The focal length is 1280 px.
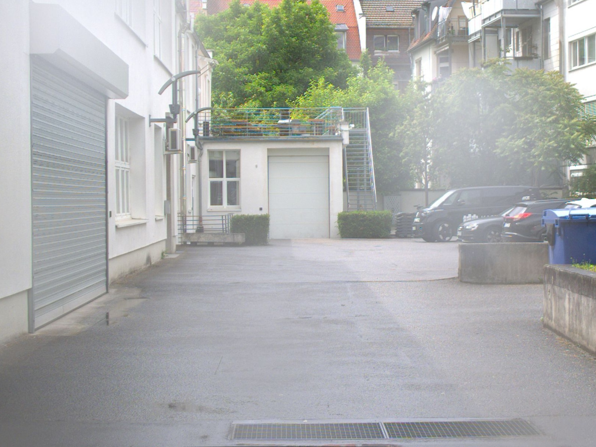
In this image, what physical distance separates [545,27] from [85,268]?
2046 inches

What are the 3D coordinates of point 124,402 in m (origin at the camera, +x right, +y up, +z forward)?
(-1.41, -1.44, 10.32)

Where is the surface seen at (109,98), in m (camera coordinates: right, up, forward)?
(-2.96, 1.95, 19.99)

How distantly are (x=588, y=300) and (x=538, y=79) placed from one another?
45764mm

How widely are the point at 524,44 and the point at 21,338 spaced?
58.9 m

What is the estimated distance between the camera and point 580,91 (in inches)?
2198

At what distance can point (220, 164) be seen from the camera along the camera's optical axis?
50735 mm

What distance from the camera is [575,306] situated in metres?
13.3

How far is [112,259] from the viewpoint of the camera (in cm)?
2041

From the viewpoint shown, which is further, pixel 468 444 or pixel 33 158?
pixel 33 158

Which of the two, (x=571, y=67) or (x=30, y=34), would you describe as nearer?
(x=30, y=34)

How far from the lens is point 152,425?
30.7 ft

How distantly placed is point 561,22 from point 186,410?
57.2m

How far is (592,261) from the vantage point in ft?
47.1

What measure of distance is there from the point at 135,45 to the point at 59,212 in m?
8.12

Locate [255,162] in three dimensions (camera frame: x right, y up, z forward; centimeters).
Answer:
(-168, 238, 5034)

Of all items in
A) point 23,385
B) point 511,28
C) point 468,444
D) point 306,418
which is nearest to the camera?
point 468,444

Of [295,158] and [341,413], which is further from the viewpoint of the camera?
[295,158]

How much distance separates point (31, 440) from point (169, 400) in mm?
1814

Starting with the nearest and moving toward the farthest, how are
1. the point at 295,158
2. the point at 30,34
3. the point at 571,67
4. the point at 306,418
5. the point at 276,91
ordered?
the point at 306,418 < the point at 30,34 < the point at 295,158 < the point at 571,67 < the point at 276,91

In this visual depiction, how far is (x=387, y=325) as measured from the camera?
1581 centimetres

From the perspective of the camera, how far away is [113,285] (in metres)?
20.4

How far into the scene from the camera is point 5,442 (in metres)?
8.58
